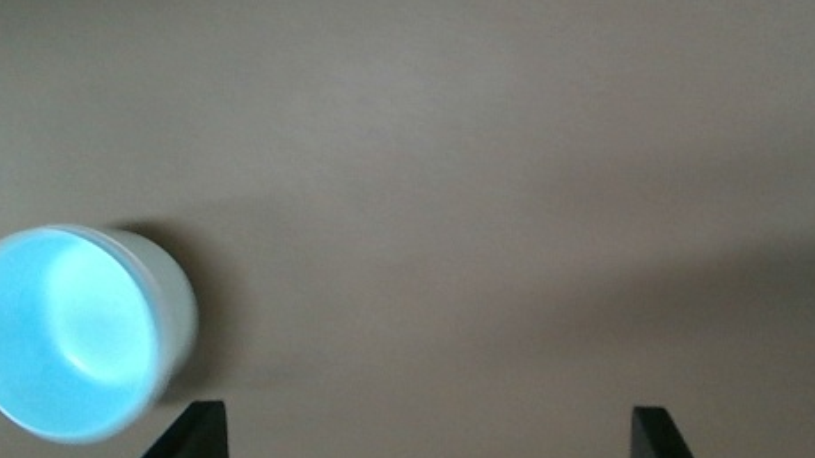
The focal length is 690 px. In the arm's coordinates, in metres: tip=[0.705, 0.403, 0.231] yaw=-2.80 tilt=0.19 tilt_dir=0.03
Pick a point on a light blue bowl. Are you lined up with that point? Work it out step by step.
Light blue bowl: pixel (75, 316)
Where the gripper would land: (532, 250)
Error right in the picture ≈ -0.282 m
Error up in the picture ≈ -0.043 m
Picture right, in the arm's axes = (cos(yaw), sin(yaw)) = (cos(-2.80), sin(-2.80)) = (-0.942, -0.335)
Picture up, in the arm's axes = (-sin(yaw), cos(yaw)) = (0.335, -0.942)
Move = error right × picture right + error up × picture up = -0.282 × (-0.942, -0.335) + (-0.043) × (0.335, -0.942) = (0.251, 0.135) m
Goal = tip + move = (0.705, 0.403) + (0.251, 0.135) = (0.956, 0.538) m
Length of the move = √(0.251² + 0.135²) = 0.285 m
Lined up (within 0.02 m)? 0.285 ≥ 0.02, so no
